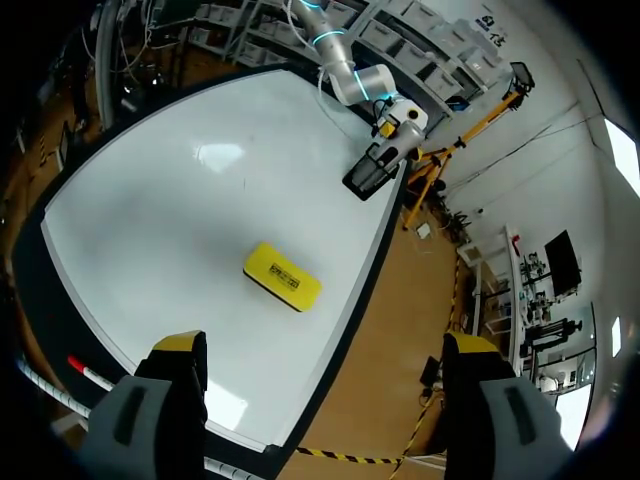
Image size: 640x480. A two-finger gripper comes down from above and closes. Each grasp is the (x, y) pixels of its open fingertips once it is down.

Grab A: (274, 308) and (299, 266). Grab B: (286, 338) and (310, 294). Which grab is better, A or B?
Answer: A

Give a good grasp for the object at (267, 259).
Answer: [[267, 305], [301, 265]]

